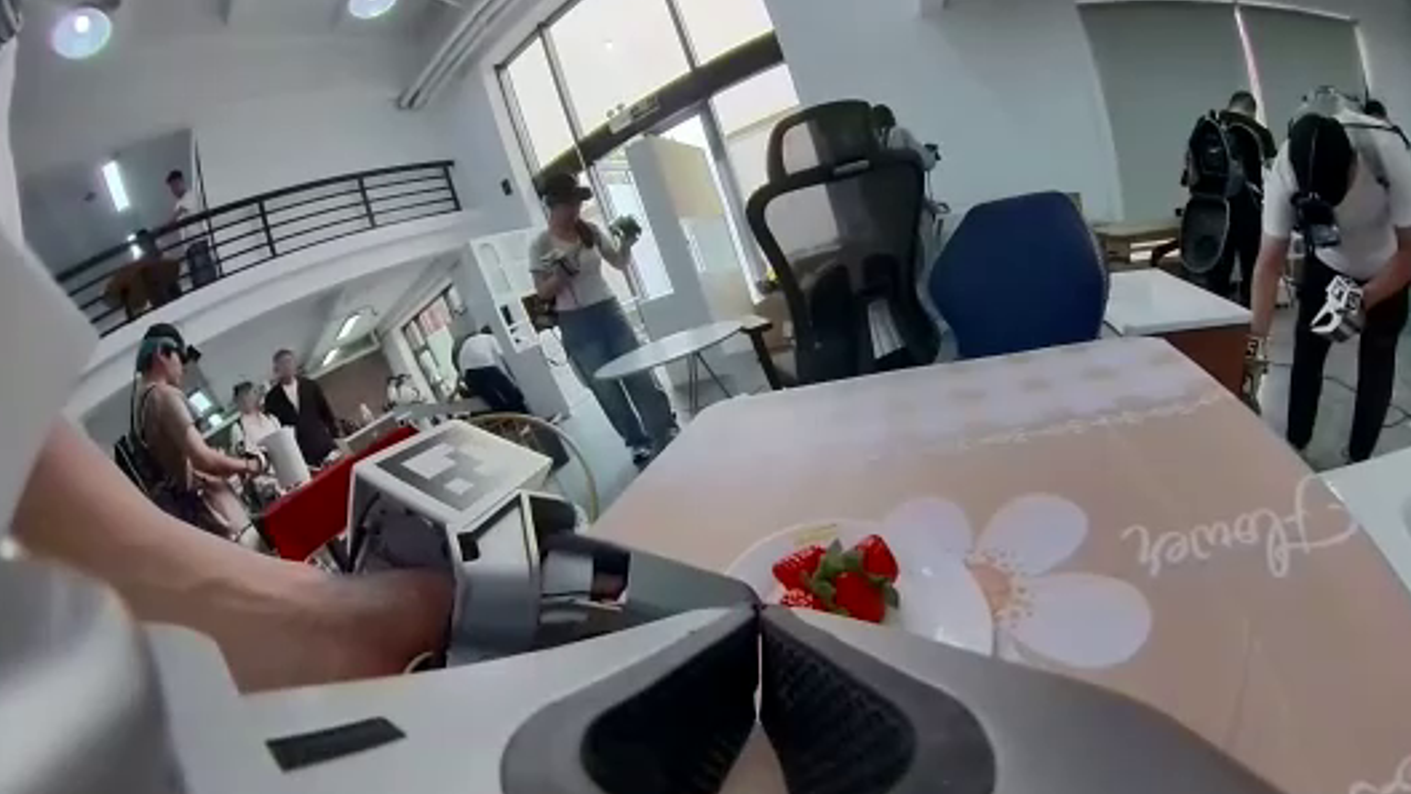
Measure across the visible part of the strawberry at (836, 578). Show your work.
Real span ~ 6.4 cm
Opposite edges: (773, 578), (896, 578)
Span in pixels = 896 - 773 = 123 px
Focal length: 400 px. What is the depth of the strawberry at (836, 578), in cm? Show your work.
Distance = focal length * real span / span in pixels = 400 * 6.4 / 123 = 20.8 cm
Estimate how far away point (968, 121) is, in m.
2.668
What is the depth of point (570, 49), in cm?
357.6
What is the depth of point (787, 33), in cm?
279.6
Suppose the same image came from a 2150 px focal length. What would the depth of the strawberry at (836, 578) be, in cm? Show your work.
Distance = focal length * real span / span in pixels = 2150 * 6.4 / 123 = 111.9 cm
